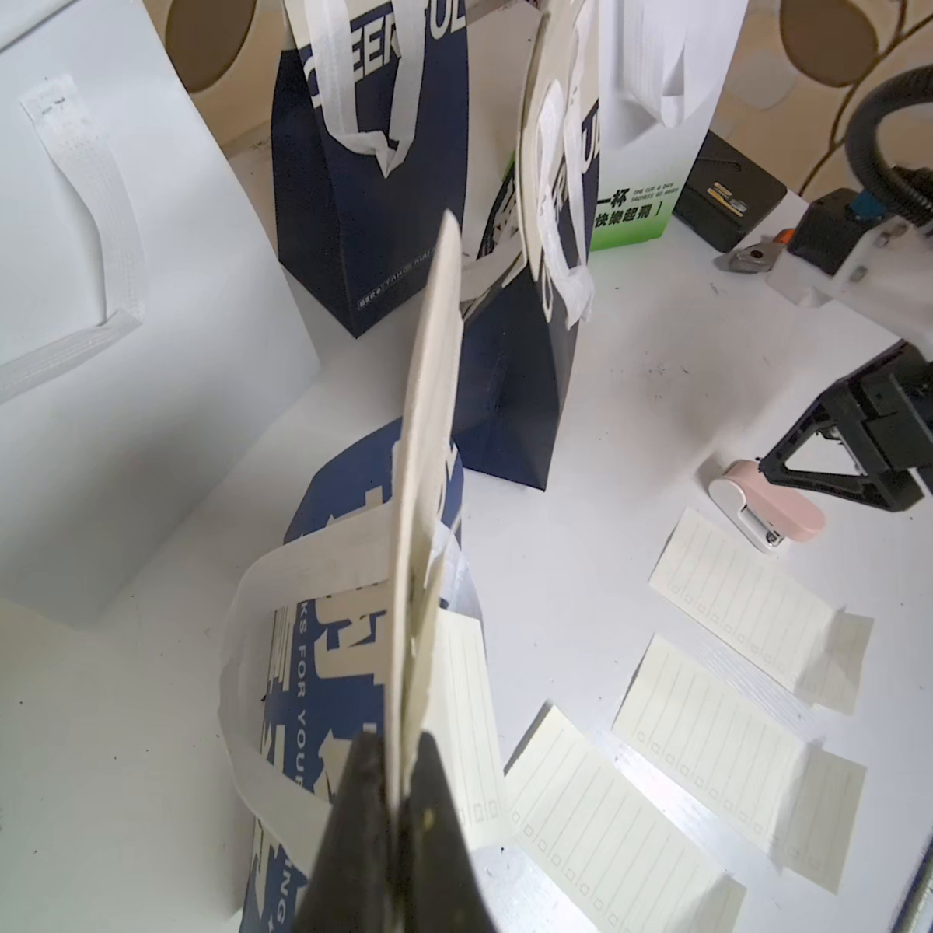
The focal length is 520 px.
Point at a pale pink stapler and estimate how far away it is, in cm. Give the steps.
Pixel: (772, 513)
Opposite edges: (728, 468), (801, 541)
Apparent size = sqrt((801 - 728)^2 + (541 - 468)^2) = 103 px
Real size: about 6.9 cm
Distance = focal length * real size / apparent size = 520 * 6.9 / 103 = 34.8 cm
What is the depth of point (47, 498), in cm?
26.7
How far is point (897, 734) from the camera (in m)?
0.337
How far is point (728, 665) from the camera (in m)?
0.343
